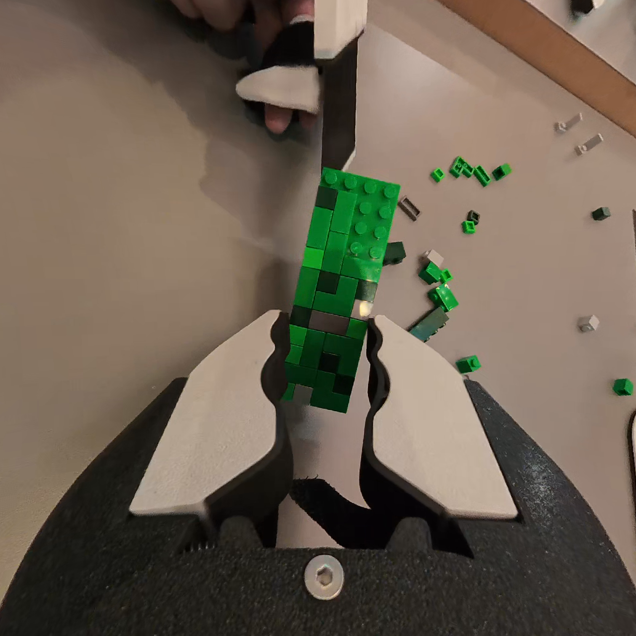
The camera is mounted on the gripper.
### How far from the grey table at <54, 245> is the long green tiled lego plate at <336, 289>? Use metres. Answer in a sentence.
The straight-line distance between the long green tiled lego plate at <336, 289> and the grey table at <54, 245> is 0.120 m.

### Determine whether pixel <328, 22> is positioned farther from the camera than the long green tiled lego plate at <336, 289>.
No

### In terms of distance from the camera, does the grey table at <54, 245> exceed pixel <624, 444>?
No

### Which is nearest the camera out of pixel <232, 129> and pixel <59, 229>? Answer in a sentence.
Between pixel <59, 229> and pixel <232, 129>, the nearer to the camera turns out to be pixel <59, 229>.

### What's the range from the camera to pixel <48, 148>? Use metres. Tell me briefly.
Pixel <48, 148> has a depth from the camera of 0.159 m.

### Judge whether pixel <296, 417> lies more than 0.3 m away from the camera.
No

